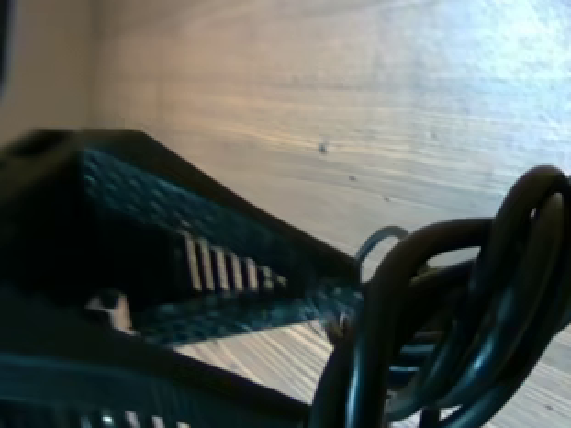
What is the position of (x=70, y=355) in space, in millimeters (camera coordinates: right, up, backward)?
(-36, -24, -103)

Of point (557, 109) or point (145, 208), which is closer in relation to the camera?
point (145, 208)

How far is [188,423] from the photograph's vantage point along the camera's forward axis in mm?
106

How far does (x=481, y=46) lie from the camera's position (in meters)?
0.32

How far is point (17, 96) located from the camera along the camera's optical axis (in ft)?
2.85

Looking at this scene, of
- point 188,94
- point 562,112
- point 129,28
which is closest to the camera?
point 562,112

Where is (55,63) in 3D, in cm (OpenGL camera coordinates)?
(-32.1, 21.2, -88.8)

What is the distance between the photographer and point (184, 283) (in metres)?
0.17

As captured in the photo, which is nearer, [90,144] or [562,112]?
[90,144]

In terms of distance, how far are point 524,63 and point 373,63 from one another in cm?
11.8

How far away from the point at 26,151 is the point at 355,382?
0.12m

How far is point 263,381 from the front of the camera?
0.53 m

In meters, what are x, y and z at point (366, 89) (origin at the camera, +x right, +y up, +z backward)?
(0.055, 0.083, -0.398)

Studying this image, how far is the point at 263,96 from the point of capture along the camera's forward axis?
51.2 centimetres

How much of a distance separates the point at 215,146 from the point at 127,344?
49.0cm

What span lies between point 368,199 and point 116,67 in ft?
1.78

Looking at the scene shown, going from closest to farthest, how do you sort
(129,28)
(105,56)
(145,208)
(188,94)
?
(145,208)
(188,94)
(129,28)
(105,56)

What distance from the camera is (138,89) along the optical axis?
0.76m

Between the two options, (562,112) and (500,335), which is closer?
(500,335)

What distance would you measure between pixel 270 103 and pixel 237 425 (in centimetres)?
41.6

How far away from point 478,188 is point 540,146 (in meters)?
0.04

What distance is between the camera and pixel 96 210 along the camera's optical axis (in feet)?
0.54

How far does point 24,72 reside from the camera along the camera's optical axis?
867mm
